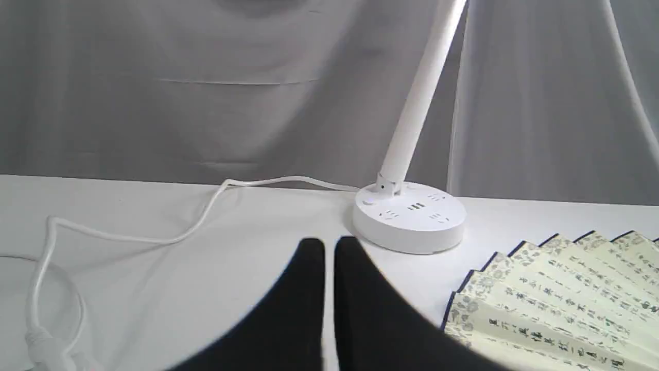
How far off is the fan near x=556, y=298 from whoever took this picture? 48.1 centimeters
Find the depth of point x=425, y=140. 141.6 centimeters
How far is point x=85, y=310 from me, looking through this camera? 42.3 centimeters
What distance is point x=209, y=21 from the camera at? 139.1 centimeters
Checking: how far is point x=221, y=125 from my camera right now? 148.5 centimeters
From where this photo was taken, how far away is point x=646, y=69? 131.4 centimeters
